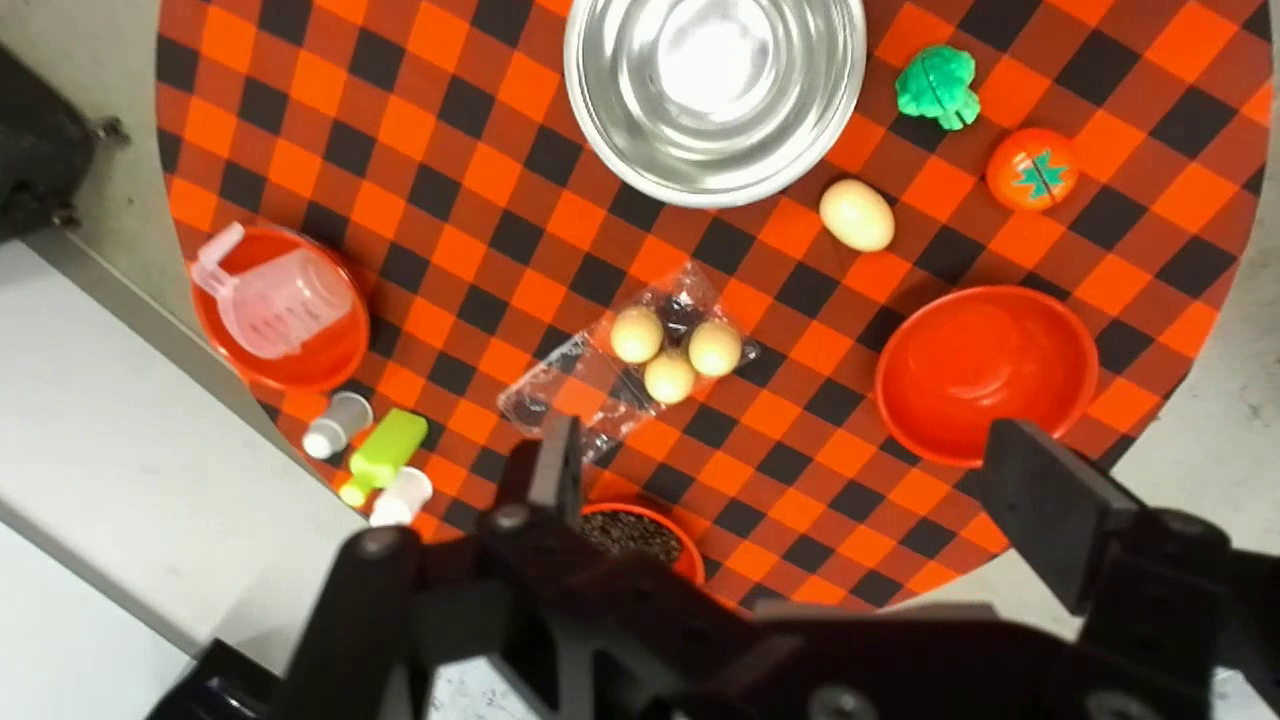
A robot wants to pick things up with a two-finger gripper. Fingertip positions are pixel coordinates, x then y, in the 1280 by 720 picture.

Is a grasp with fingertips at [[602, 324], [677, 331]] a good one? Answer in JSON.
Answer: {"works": true}

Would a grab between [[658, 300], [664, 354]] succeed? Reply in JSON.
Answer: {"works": false, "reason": "blocked"}

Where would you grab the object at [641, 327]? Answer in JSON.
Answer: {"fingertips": [[604, 314], [675, 342]]}

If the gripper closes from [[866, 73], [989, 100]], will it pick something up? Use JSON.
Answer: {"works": true}

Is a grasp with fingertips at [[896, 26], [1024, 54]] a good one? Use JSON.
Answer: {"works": false, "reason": "slips"}

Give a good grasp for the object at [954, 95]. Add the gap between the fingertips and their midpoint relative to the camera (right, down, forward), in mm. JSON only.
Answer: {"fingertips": [[900, 127], [961, 31]], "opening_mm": 72, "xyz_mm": [205, -202, 523]}

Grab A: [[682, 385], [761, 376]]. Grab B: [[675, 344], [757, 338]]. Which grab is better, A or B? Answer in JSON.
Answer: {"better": "B", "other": "misses"}

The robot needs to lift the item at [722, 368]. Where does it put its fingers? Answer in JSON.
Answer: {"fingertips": [[680, 337], [752, 348]]}

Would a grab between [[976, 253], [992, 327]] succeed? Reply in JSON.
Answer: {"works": true}

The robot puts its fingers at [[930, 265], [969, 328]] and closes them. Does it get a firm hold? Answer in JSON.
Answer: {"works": true}

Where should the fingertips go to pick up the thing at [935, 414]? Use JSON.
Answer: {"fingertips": [[1025, 339], [1088, 310]]}

